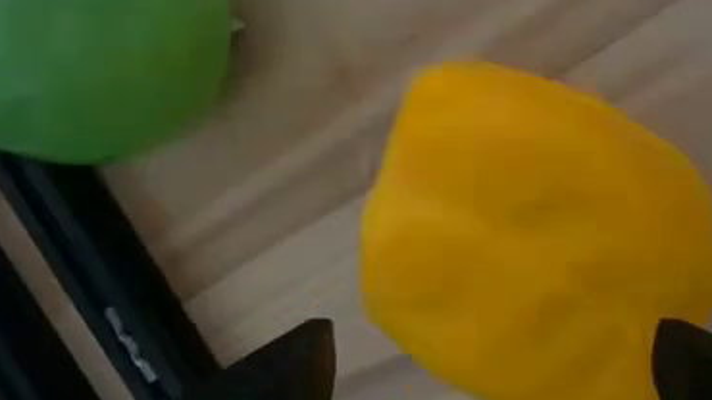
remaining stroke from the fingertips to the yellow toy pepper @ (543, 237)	0.028 meters
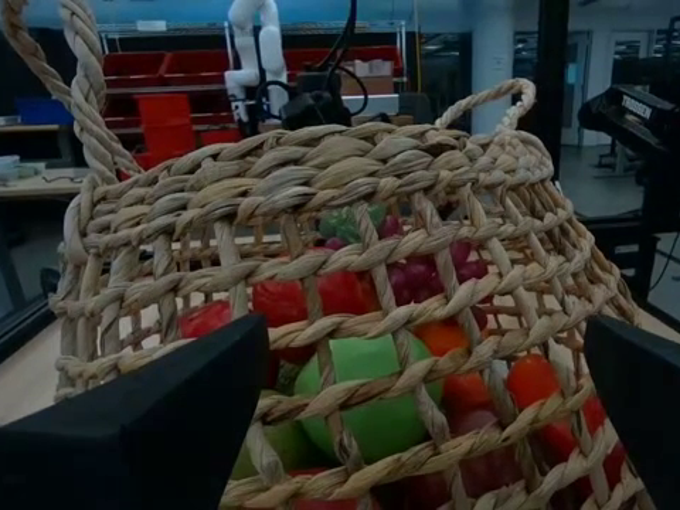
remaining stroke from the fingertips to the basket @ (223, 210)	0.052 meters
